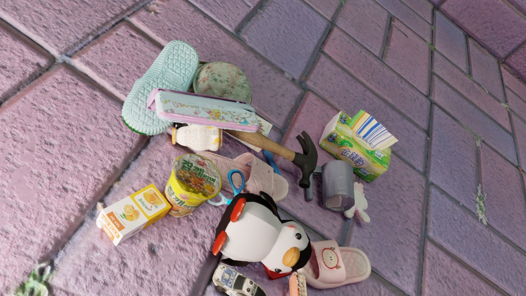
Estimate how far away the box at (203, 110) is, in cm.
89.4
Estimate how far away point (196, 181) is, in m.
0.78
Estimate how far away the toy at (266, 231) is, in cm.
85.6
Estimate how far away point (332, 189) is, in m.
1.05
